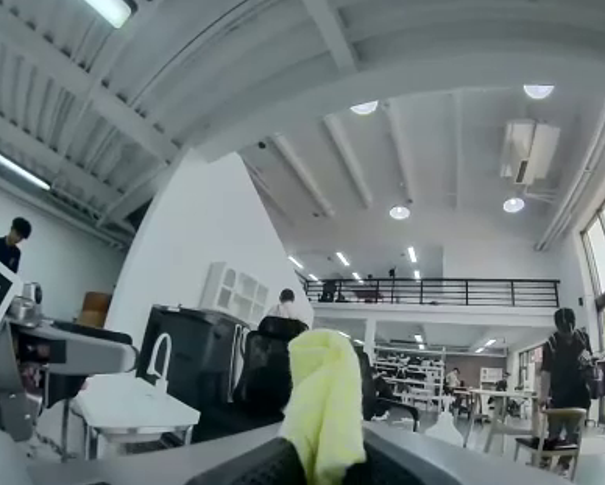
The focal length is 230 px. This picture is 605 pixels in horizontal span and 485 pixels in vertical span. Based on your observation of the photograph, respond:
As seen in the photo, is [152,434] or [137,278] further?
[137,278]

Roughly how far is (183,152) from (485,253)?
6.842 m

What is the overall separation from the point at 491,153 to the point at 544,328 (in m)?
4.413

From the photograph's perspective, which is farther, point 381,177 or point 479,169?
point 381,177

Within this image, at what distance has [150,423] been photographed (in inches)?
25.59

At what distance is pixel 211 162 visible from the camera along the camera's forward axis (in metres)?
2.128

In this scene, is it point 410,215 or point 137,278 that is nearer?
point 137,278

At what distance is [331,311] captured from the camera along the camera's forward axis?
653.3 cm

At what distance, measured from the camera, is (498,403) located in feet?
3.966

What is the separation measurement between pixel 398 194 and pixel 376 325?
391.5 centimetres

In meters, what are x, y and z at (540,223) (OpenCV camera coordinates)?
(6.331, -0.938, 4.660)

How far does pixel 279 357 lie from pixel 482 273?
603.9 centimetres

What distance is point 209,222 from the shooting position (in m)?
3.017

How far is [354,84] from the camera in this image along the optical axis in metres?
1.306

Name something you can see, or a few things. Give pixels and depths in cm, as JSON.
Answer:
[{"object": "cloth", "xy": [323, 420], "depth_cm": 7.2}]

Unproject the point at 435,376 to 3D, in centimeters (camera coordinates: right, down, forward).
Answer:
(323.9, 313.9, 447.9)

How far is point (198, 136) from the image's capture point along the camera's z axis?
2.059 m

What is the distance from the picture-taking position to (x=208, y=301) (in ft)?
9.041
